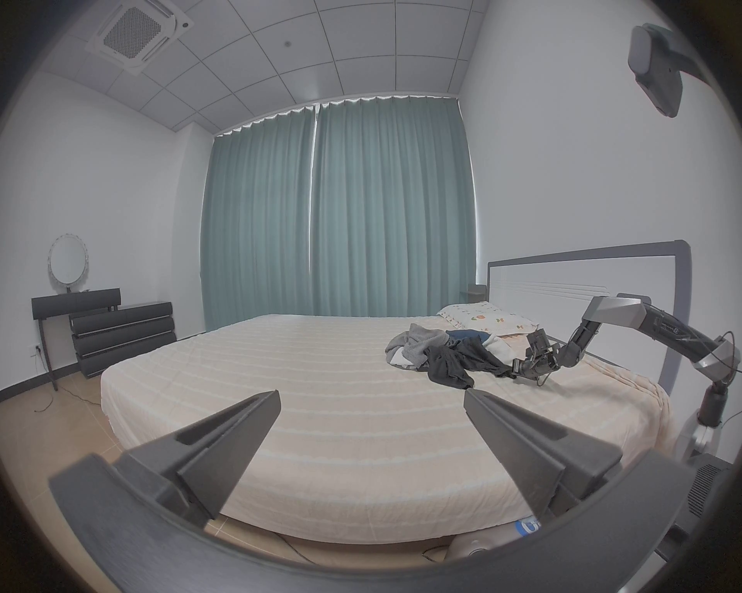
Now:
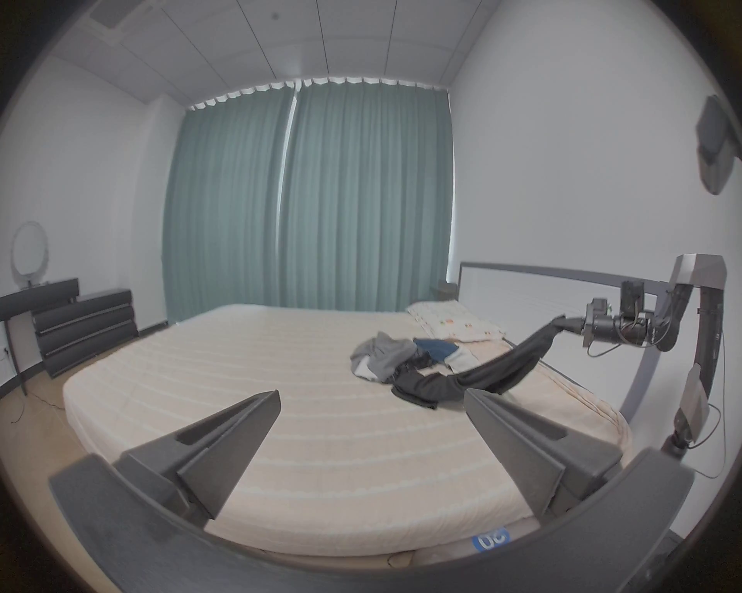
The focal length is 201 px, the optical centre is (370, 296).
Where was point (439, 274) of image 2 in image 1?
[468, 278]
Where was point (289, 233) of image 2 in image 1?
[321, 246]
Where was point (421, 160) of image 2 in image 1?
[440, 168]
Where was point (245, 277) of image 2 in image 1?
[280, 289]
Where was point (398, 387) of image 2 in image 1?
[433, 373]
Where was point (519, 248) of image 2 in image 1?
[542, 238]
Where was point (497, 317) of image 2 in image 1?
[528, 310]
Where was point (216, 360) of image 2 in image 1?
[257, 355]
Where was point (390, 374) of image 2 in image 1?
[425, 360]
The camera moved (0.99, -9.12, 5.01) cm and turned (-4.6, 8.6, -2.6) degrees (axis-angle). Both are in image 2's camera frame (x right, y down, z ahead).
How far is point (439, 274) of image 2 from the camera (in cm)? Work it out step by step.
In image 1: (468, 278)
Lens distortion: small
With the camera's turn undone = (468, 278) rotated by (4.6, -8.6, 2.6) degrees = (435, 267)
Parallax in y = 267 - 274 = -7 px, too small to triangulate
Depth ≈ 198.7 cm
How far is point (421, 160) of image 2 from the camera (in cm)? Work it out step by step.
In image 1: (440, 168)
Lens distortion: too large to triangulate
Depth ≈ 173.3 cm
